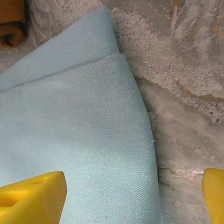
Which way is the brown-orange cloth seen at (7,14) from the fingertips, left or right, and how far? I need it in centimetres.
left by 14.2

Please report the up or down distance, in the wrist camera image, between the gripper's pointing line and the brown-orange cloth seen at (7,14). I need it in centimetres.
up by 7.6

